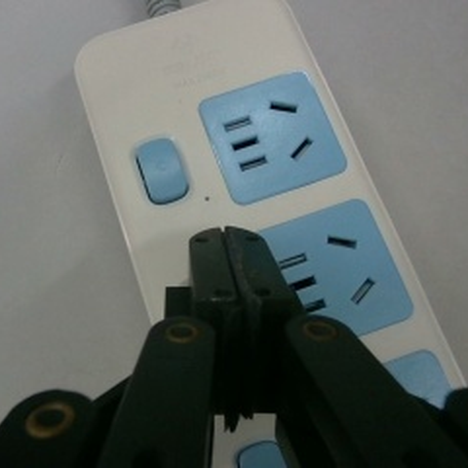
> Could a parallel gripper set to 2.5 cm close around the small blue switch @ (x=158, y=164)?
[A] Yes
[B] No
A
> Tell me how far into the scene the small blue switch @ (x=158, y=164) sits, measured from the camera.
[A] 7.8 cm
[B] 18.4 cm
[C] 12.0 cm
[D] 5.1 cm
C
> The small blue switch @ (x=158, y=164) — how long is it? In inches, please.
0.7 in
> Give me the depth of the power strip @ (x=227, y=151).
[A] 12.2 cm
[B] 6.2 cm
A
